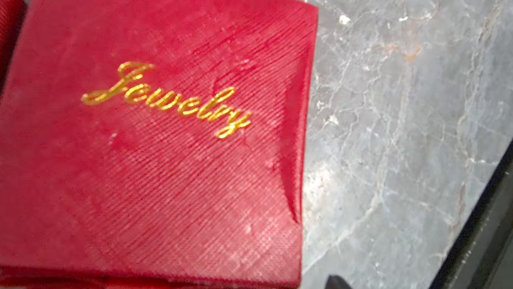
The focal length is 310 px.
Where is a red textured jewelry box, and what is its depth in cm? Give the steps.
Pixel: (139, 185)
Opposite edges: (1, 102), (301, 195)
Size in the image = √((301 - 1)² + (195 - 102)²) = 314 px
Real size ≈ 8.1 cm
Distance = focal length · real size / size in the image = 310 · 8.1 / 314 = 8.0 cm
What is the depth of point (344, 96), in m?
0.149
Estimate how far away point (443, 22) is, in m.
0.181
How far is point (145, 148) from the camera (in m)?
0.081
